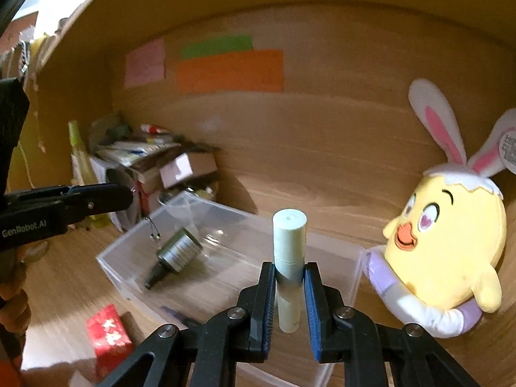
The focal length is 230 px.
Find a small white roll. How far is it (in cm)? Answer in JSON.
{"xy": [289, 223], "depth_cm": 10.0}
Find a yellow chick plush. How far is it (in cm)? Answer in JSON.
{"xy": [446, 242], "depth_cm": 16.0}
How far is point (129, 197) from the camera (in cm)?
14.6
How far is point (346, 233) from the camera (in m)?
0.36
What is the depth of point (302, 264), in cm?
11.1
